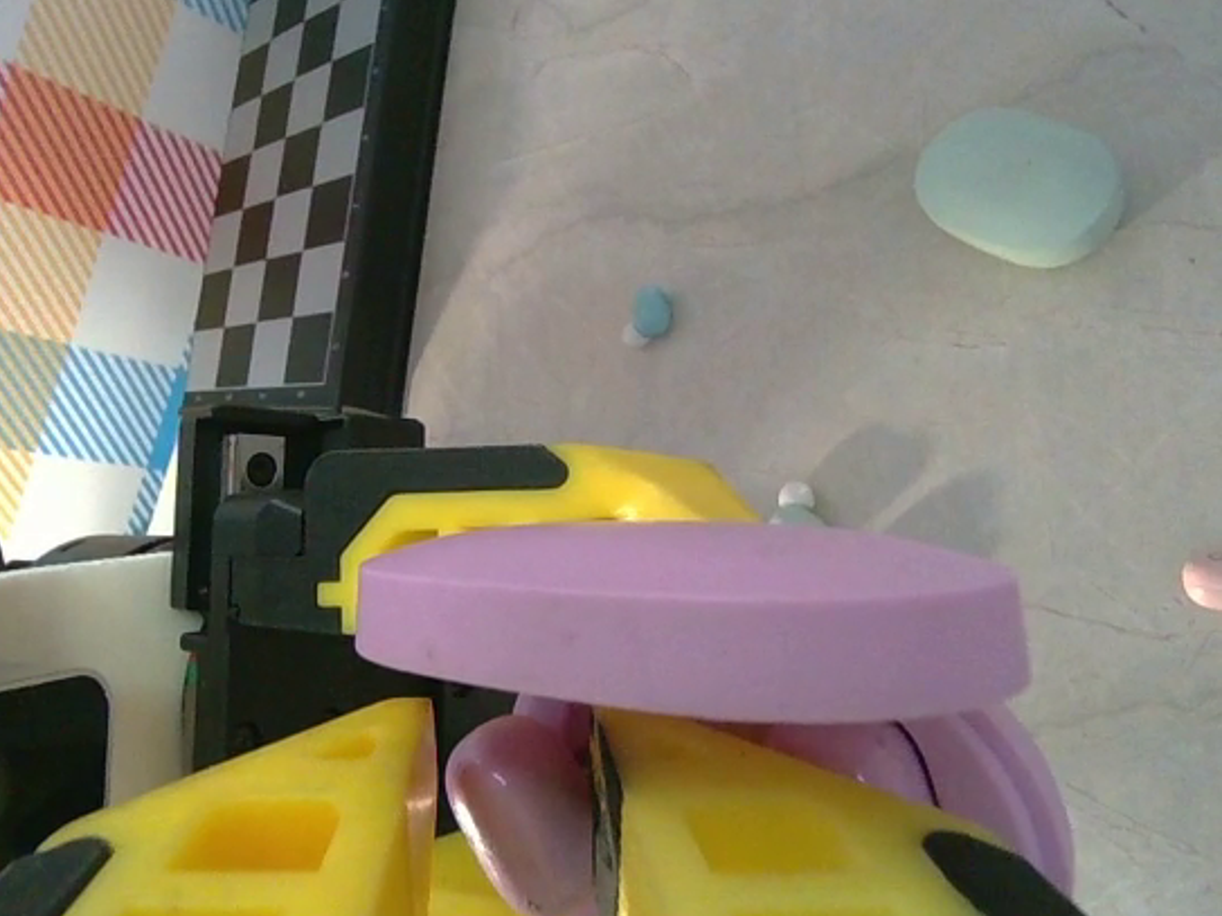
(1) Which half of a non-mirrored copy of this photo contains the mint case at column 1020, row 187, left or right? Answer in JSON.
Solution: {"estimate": "right"}
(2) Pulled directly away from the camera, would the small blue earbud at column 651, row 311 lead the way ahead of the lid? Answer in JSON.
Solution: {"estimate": "yes"}
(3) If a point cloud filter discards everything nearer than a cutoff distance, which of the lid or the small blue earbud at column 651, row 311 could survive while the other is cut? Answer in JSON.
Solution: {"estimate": "the small blue earbud"}
